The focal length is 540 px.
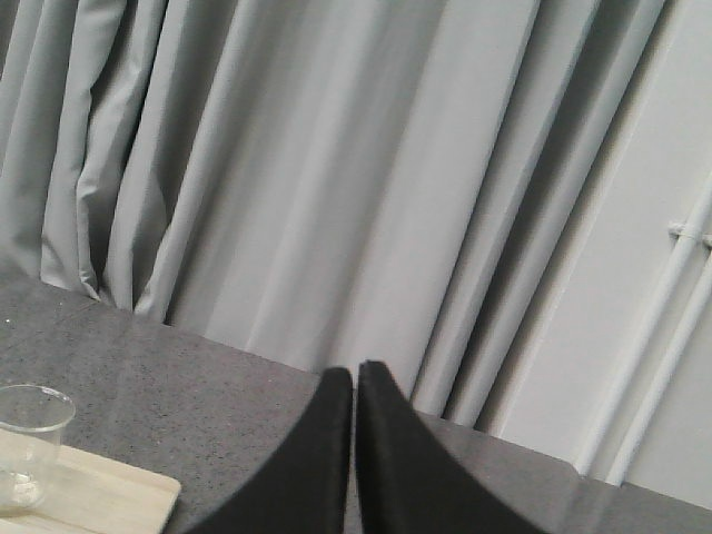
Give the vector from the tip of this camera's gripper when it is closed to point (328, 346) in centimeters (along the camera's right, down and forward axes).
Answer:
(-4.3, 9.3, 62.7)

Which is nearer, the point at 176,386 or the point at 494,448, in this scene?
the point at 176,386

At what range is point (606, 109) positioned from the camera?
67.9cm

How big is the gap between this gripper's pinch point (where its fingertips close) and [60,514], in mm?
314

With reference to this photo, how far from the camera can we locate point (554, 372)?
0.73 m

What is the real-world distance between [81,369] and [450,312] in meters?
0.44

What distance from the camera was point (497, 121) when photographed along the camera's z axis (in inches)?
26.24

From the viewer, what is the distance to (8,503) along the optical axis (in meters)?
0.33

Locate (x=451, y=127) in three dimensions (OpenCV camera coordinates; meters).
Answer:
(0.114, -0.159, 0.680)

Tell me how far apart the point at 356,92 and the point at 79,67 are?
330mm

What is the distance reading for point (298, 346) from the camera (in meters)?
0.73

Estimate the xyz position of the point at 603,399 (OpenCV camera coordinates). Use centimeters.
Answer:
(32.7, 19.5, 73.8)

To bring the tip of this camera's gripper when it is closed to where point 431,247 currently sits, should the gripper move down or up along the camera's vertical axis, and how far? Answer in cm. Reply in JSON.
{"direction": "up", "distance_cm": 4.2}

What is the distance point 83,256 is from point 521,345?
23.10 inches

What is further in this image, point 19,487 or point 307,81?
point 307,81

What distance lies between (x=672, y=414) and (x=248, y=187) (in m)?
0.65

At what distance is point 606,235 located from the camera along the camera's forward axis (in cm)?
70.5

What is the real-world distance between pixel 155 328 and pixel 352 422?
657mm

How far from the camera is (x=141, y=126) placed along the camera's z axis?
0.67 meters

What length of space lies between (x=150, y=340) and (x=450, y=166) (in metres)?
0.42

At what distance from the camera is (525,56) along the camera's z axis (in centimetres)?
66.8

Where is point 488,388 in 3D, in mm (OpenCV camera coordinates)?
(178, 184, 753)

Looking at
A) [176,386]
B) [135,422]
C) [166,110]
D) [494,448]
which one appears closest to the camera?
[135,422]

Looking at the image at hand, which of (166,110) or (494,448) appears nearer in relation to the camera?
(166,110)

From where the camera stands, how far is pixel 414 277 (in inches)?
28.12

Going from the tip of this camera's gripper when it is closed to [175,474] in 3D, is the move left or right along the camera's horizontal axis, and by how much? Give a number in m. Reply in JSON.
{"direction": "left", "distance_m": 0.149}

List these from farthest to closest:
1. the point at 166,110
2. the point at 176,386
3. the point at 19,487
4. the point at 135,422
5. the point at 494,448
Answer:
the point at 494,448
the point at 166,110
the point at 176,386
the point at 135,422
the point at 19,487
